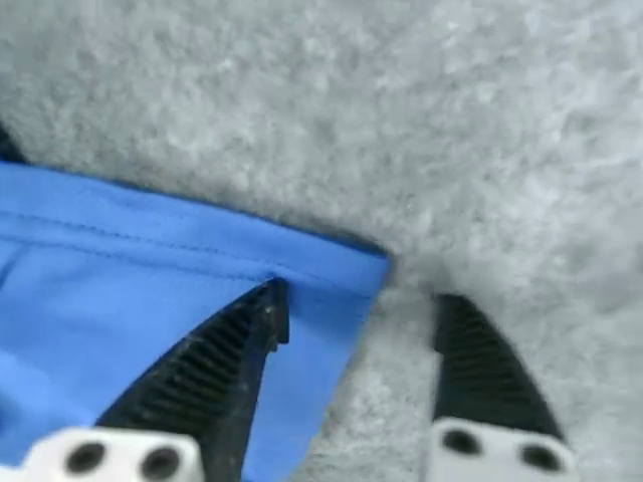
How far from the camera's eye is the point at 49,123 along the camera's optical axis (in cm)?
12.4

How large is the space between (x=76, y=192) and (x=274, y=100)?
0.064m

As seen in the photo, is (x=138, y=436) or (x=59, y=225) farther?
(x=59, y=225)

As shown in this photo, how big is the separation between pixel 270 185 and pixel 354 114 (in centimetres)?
2.9

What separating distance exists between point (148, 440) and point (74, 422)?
7.7 centimetres

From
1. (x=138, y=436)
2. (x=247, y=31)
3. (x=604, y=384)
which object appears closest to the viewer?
(x=138, y=436)

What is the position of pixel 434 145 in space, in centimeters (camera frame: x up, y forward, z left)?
(2.0, 9.9, -2.6)

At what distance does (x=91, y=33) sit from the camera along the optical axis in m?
0.106

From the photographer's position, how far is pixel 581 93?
86 millimetres

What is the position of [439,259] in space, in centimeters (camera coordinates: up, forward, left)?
(-0.6, 11.5, -3.1)

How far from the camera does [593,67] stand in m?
0.083

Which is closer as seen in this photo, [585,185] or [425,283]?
[585,185]

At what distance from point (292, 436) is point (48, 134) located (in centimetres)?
11.4

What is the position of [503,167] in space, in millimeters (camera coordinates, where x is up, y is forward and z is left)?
(15, 98, -40)

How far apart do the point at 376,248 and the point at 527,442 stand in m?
0.056

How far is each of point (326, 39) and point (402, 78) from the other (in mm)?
17

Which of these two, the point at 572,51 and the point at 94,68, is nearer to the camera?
the point at 572,51

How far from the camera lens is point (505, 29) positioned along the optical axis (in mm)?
83

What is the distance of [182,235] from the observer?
12.9cm

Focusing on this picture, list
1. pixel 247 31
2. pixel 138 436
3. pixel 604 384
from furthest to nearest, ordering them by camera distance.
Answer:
1. pixel 604 384
2. pixel 247 31
3. pixel 138 436

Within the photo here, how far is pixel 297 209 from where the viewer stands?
119 mm

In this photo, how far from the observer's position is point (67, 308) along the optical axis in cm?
13.0

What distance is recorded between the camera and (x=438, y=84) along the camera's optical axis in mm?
92
